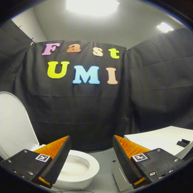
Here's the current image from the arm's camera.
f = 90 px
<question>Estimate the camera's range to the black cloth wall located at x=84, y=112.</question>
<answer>I'd say 108.9 cm.</answer>
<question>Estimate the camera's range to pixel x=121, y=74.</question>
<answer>I'd say 126.1 cm.</answer>
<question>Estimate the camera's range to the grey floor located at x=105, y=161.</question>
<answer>I'd say 79.8 cm.</answer>
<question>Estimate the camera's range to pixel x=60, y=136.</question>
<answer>I'd say 98.4 cm.</answer>
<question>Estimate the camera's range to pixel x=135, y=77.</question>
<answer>I'd say 117.5 cm.</answer>
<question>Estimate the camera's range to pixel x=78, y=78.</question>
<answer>I'd say 110.5 cm.</answer>
